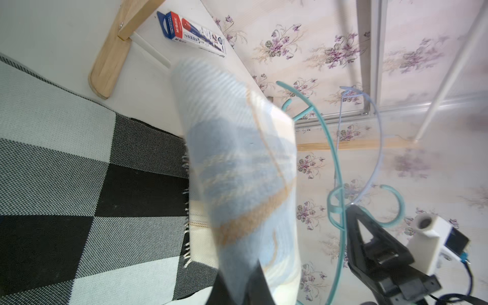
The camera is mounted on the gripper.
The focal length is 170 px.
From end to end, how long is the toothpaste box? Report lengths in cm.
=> 19.0cm
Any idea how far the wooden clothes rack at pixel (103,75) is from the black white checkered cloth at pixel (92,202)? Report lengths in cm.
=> 17.4cm
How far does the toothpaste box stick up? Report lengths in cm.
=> 1.6cm
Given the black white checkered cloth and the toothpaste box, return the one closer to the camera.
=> The black white checkered cloth
